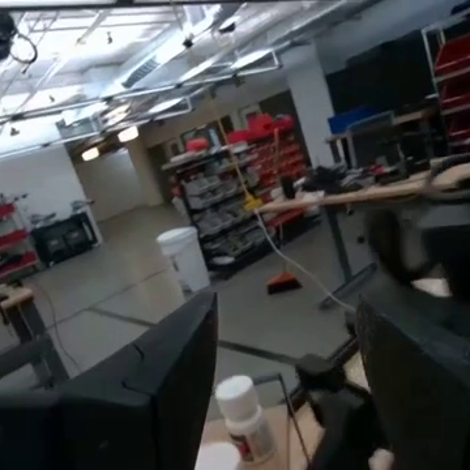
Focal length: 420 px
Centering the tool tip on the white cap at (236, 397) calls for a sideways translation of 26 mm left.
